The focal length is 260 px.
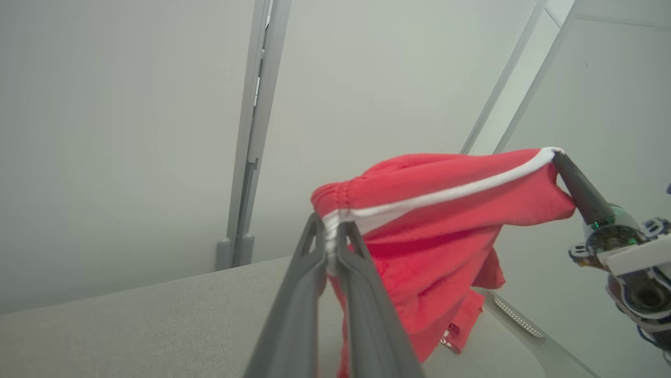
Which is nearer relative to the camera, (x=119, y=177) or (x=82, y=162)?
(x=82, y=162)

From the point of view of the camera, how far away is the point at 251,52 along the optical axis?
54.9cm

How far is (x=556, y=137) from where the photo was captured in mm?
930

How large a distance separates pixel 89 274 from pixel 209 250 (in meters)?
0.27

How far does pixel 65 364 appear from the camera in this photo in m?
0.30

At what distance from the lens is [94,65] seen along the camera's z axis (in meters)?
0.42

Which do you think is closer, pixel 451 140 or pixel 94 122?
pixel 94 122

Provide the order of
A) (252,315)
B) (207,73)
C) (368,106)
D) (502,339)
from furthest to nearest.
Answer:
(368,106) > (502,339) > (207,73) > (252,315)

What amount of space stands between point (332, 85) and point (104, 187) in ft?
1.87

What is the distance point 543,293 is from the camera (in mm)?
943

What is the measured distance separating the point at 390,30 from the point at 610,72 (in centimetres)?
73.9

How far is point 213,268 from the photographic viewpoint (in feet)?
2.51

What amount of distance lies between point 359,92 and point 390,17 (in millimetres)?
202

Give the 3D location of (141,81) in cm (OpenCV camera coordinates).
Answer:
(-35.5, -22.2, 46.7)

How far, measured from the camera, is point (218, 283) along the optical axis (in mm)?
494

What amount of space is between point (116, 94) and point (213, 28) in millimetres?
216

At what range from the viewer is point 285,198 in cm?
79.8

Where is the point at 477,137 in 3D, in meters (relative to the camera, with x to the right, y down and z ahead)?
(0.666, -0.292, 1.171)

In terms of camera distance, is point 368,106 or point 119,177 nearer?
point 119,177

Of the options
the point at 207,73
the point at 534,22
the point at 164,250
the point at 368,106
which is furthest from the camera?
the point at 534,22

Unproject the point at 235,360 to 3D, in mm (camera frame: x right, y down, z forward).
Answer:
(-139, 227, 362)

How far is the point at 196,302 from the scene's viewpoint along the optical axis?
0.44 m

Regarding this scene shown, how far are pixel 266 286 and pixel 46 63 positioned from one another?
1.720 ft
